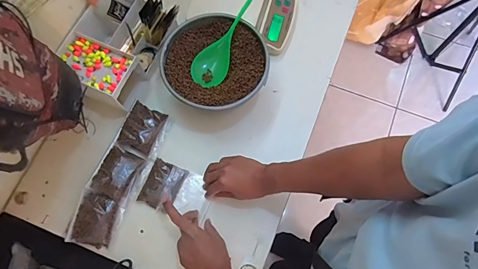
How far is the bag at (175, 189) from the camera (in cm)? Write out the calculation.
Edges: (146, 179), (209, 205)
Real size ≈ 12.9 cm
Size in pixels = √((209 − 146)² + (205 − 179)²) = 68 px
Focal length ≈ 350 px
Distance = focal length × real size / size in pixels = 350 × 12.9 / 68 = 66.4 cm
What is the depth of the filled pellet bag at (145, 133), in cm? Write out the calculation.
Edges: (156, 110), (135, 154)
Real size ≈ 9.5 cm
Size in pixels = √((156 − 135)² + (154 − 110)²) = 49 px
Distance = focal length × real size / size in pixels = 350 × 9.5 / 49 = 67.9 cm
